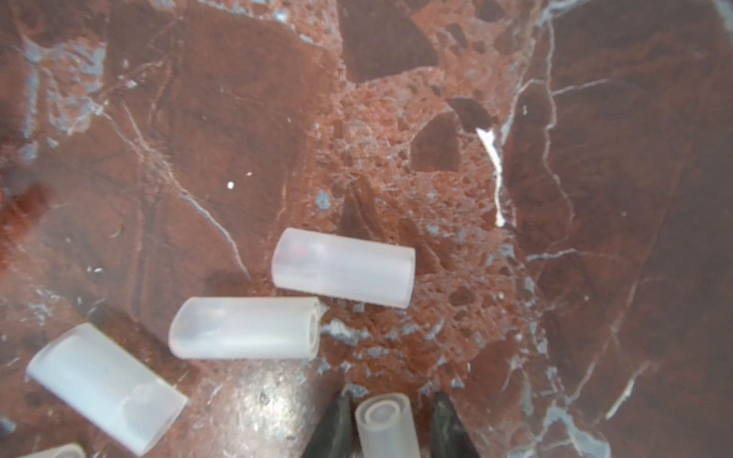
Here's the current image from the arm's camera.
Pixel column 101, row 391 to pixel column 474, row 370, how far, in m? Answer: That's roughly 0.102 m.
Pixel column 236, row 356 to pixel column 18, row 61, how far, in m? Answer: That's roughly 0.103 m.
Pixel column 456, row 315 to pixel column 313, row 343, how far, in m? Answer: That's roughly 0.042 m.
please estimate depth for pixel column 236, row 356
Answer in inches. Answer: Roughly 3.6 in from the viewpoint.
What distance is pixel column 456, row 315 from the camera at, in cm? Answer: It's about 9.6 cm away.
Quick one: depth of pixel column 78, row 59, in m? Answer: Pixel column 78, row 59 sits about 0.099 m away.
